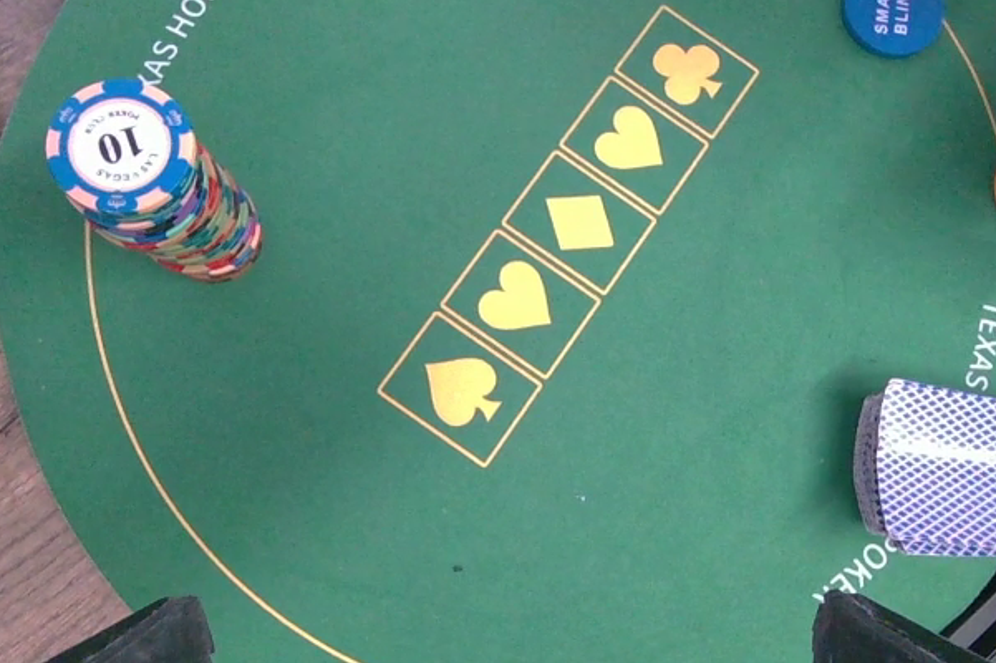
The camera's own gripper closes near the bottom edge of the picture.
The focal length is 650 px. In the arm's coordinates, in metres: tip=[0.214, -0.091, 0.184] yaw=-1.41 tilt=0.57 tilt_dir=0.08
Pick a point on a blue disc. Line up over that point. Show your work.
Blue disc: pixel (892, 25)
Spot straight below the gripper: (488, 538)
Offset right in the image ≈ 0.193 m
Offset up in the image ≈ 0.236 m
Image right, in the arm's axes = (cos(yaw), sin(yaw)) = (cos(-1.41), sin(-1.41)) = (0.160, -0.987)
Image up, in the arm's axes = (-sin(yaw), cos(yaw)) = (0.987, 0.160)
Move = offset right · image right + offset up · image up = 0.193 · (0.160, -0.987) + 0.236 · (0.987, 0.160) = (0.264, -0.153) m
Target = tip + move = (0.214, -0.091) + (0.264, -0.153) = (0.478, -0.244) m
Length of the move = √(0.264² + (-0.153)²) = 0.305 m
Lined up to begin with (within 0.02 m)? 0.305 ≥ 0.02, so no
